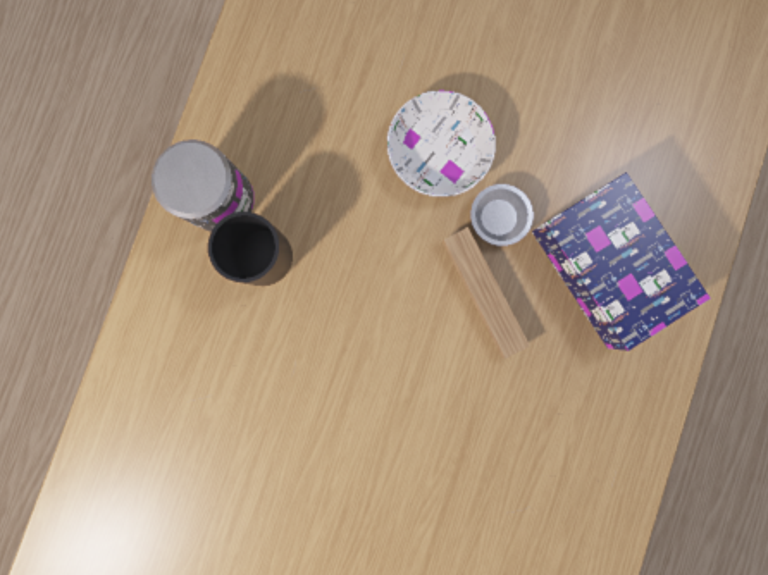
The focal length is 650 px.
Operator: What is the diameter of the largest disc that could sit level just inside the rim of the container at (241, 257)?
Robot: 2.3 inches.
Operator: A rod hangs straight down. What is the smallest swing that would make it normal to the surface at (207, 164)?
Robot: 0°.
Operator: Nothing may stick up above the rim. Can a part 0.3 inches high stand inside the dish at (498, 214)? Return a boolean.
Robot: True
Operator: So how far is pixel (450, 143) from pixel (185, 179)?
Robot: 11.1 inches.
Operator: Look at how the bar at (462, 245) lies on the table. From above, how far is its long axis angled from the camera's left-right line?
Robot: 63°.
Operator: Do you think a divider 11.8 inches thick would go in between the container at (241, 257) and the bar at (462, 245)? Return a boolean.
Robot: False
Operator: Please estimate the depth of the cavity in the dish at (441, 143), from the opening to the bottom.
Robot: 1.1 inches.
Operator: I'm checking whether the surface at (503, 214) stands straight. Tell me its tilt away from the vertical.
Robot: 89°.
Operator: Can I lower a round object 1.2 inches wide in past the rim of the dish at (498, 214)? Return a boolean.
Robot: True
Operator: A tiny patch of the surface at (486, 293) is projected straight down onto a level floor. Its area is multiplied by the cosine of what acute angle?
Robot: 1°.
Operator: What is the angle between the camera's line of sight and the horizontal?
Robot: 87°.
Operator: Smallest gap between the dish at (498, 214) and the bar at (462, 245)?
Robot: 0.2 inches.
